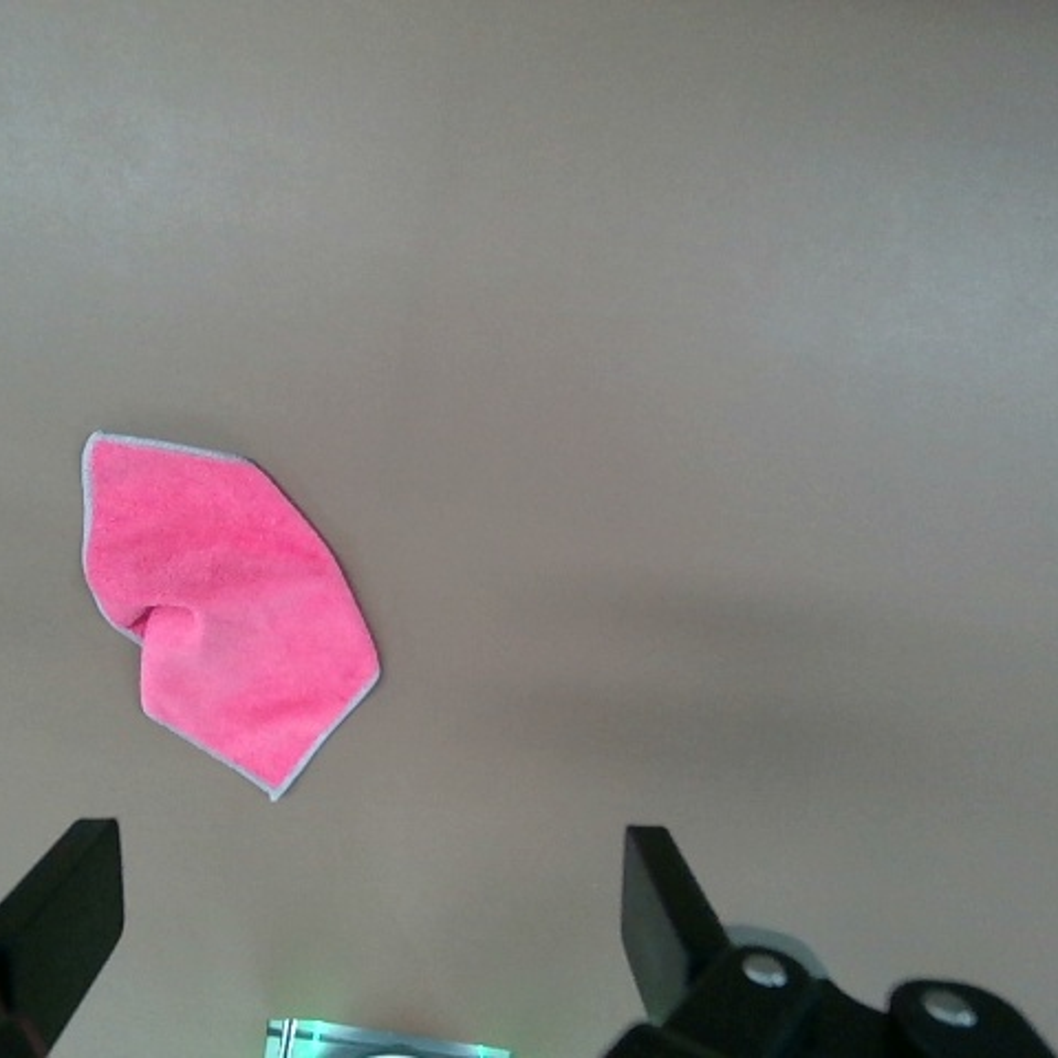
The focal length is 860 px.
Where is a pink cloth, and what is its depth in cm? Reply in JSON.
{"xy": [208, 571], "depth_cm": 57.3}
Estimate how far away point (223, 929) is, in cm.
64.5
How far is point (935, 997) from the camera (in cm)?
9.7
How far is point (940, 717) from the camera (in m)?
0.602
